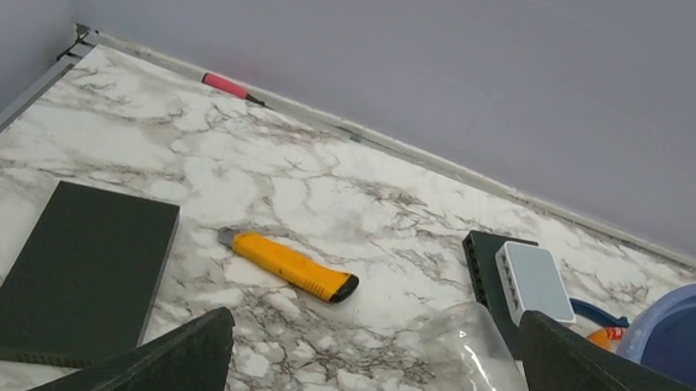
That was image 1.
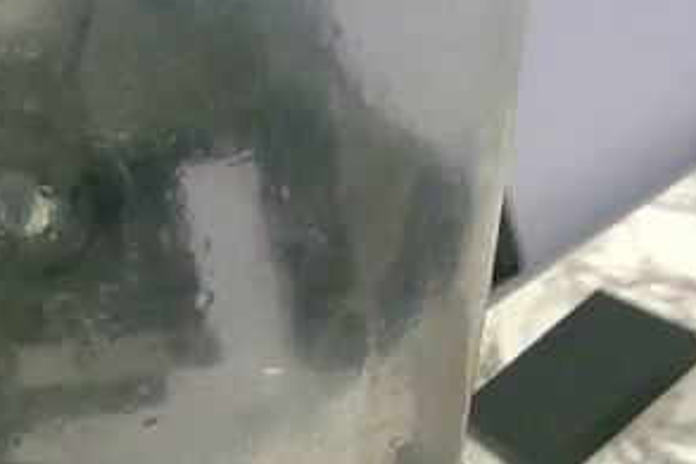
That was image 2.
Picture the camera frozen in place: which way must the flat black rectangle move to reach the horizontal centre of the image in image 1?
right
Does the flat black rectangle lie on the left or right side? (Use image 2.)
right
